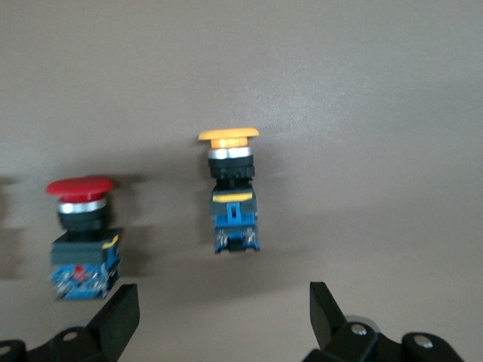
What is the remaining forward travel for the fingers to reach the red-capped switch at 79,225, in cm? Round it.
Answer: around 3 cm
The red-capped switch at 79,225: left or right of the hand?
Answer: left
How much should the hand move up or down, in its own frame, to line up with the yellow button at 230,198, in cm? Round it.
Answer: up 5 cm
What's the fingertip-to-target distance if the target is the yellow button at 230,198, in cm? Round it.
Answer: around 5 cm
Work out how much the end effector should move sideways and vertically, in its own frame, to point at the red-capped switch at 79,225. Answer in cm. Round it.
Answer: left 9 cm, up 3 cm
